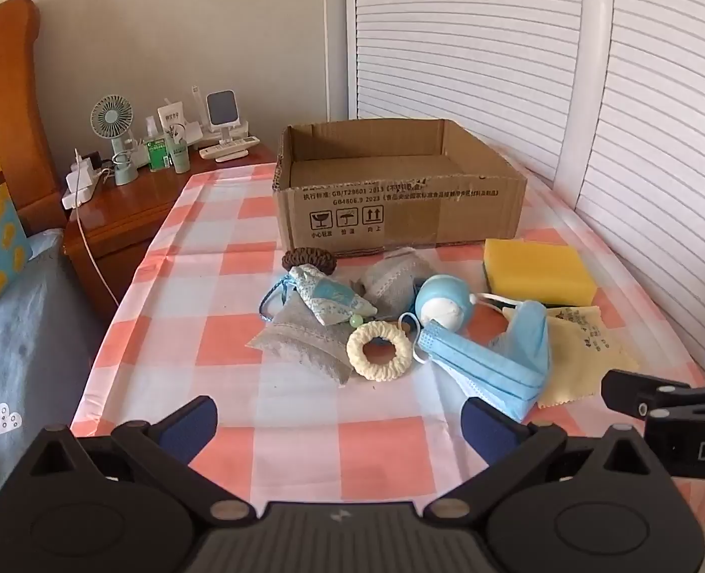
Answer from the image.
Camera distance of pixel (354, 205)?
Roughly 33.9 cm
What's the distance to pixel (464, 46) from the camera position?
Roughly 61.5 cm
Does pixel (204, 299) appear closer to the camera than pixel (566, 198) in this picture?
Yes
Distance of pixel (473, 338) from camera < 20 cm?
No
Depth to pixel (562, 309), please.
Roughly 29.6 cm
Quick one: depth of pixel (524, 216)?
Roughly 43.8 cm
